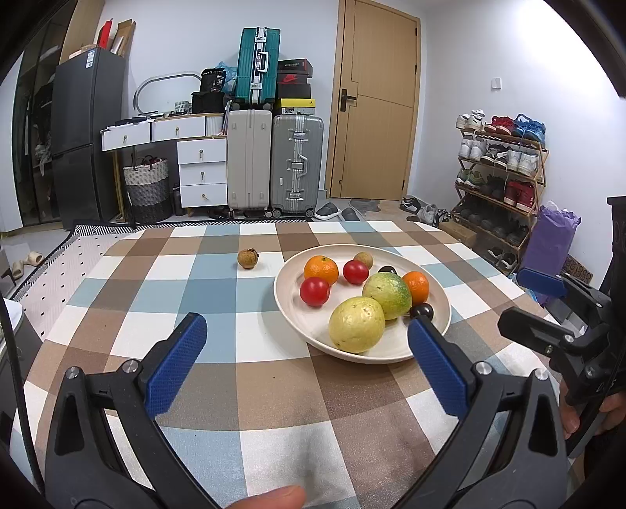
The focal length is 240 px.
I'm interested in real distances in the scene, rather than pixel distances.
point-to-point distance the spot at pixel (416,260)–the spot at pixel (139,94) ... 2.3 m
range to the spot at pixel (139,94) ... 1.3 m
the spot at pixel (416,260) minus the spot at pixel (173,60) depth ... -0.9 m
